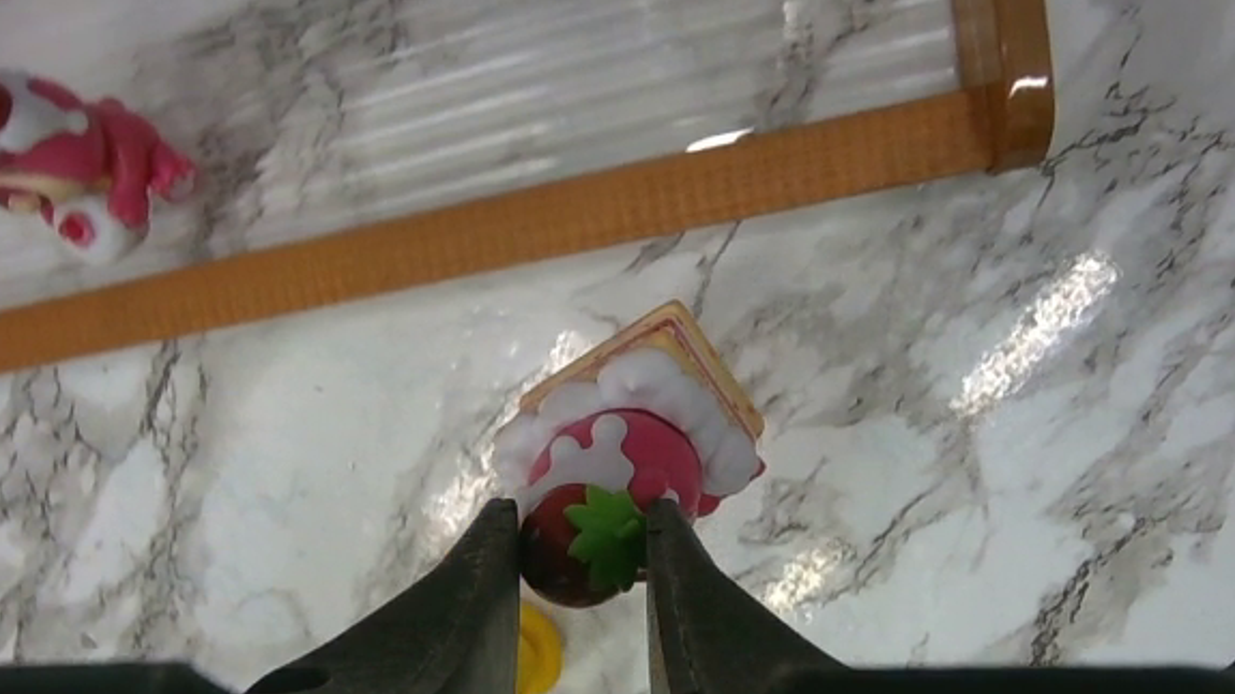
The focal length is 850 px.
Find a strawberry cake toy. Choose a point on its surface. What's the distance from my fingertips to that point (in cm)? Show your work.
Where the fingertips would meet: at (587, 524), depth ≈ 14.9 cm
Strawberry cake toy: at (74, 162), depth ≈ 21.4 cm
Forward = object depth - fingertip depth = 21.4 - 14.9 = 6.5 cm
Right of the fingertips ≈ -13.5 cm
Down from the fingertips ≈ -8.4 cm
Straight-line distance = √(forward² + right² + down²) = √(6.5² + (-13.5)² + (-8.4)²) = 17.2 cm
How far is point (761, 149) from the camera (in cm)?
21.7
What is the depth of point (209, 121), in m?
0.267
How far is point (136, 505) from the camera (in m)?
0.299
